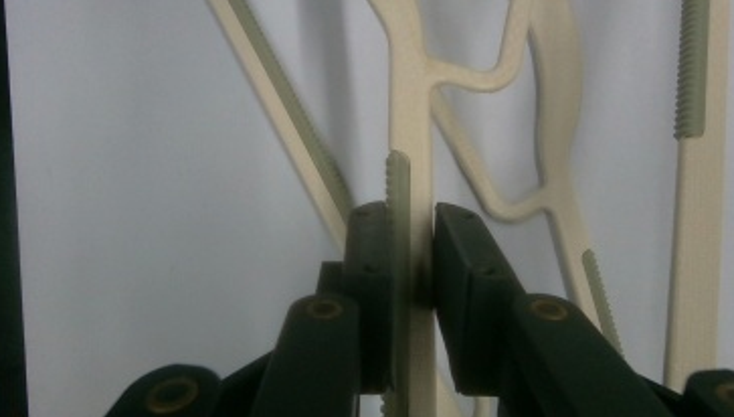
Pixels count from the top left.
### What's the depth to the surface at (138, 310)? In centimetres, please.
around 16.2 centimetres

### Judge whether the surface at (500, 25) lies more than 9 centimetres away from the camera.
yes

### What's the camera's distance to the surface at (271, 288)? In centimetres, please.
around 16.6 centimetres

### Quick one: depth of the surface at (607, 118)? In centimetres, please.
around 17.8 centimetres

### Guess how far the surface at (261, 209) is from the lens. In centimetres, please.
around 16.7 centimetres

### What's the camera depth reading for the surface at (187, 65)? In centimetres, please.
around 16.8 centimetres

